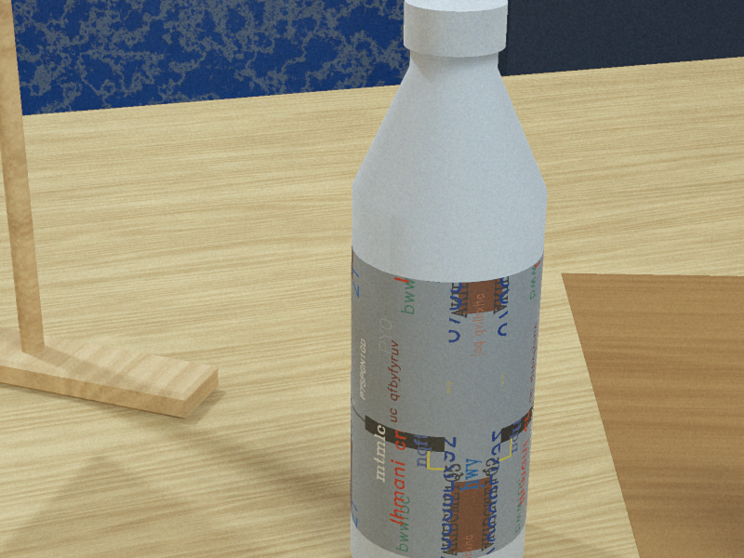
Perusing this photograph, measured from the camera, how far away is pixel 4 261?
0.694 m

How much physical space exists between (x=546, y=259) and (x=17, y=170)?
28.7 cm

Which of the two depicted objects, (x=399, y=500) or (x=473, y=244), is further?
(x=399, y=500)

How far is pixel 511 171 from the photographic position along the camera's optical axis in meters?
0.393

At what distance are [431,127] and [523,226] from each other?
40mm

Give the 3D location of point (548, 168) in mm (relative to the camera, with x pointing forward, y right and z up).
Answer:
(838, 110, 69)

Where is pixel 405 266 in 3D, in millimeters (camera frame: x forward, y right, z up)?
(396, 10, 4)

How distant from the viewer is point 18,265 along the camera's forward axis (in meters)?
0.556

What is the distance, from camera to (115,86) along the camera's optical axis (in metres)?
3.541

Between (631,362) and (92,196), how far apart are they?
0.346 metres

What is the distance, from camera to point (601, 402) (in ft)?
1.844

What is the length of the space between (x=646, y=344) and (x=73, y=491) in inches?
10.47

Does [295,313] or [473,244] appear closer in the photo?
[473,244]

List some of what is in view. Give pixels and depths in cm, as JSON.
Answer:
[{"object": "bottle", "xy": [445, 300], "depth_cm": 39.7}]

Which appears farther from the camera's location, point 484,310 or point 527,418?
point 527,418

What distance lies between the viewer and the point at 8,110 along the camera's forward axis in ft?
1.738

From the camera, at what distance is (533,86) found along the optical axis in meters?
1.014

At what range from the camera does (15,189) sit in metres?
0.543
